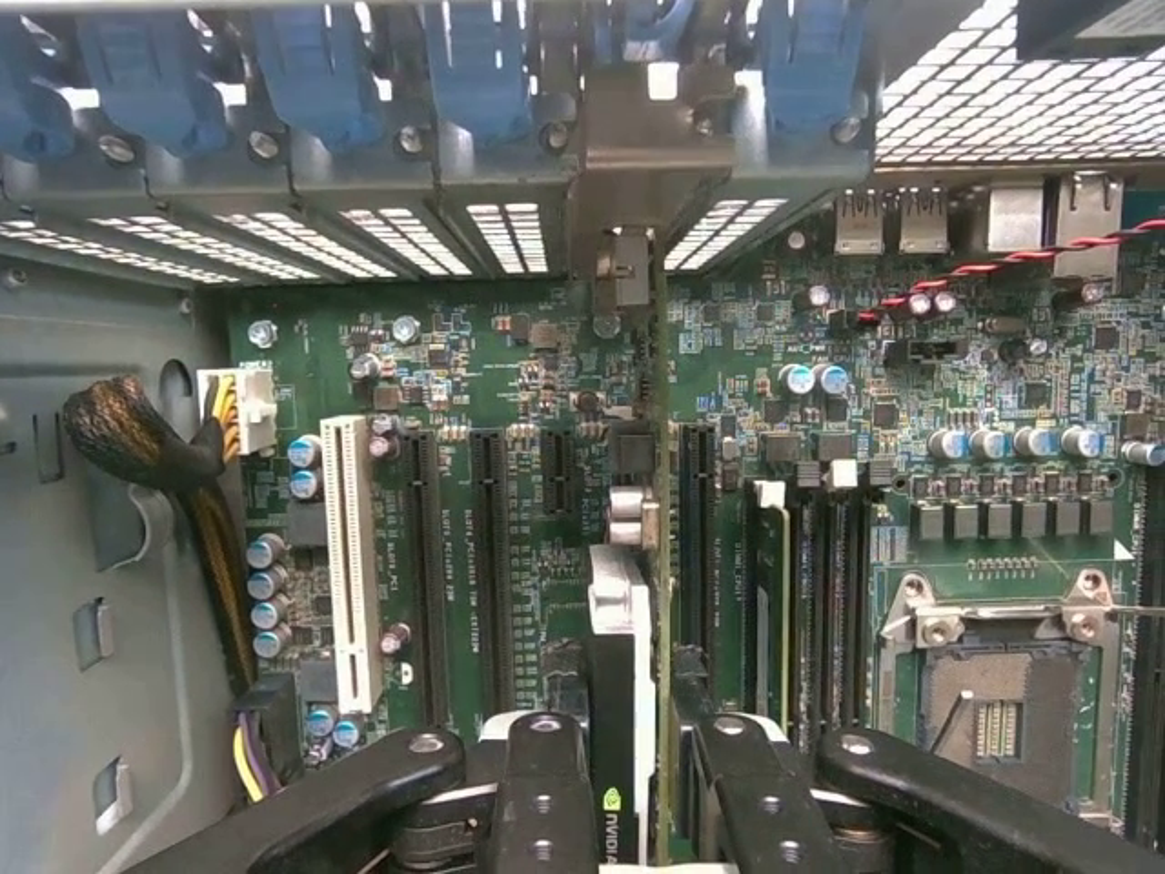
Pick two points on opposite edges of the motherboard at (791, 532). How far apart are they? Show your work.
Physical size ~ 27.5 cm
Edge pixels: (246, 527), (1143, 536)
Size in pixels = sqrt((1143 - 246)**2 + (536 - 527)**2) = 897 px
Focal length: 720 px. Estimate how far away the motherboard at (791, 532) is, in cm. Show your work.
Distance = focal length * physical size / size in pixels = 720 * 27.5 / 897 = 22.1 cm
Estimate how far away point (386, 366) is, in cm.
21.0
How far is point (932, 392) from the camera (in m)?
0.21
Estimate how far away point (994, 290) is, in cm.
21.1
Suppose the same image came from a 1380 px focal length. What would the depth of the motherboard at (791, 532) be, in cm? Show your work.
Distance = focal length * physical size / size in pixels = 1380 * 27.5 / 897 = 42.3 cm
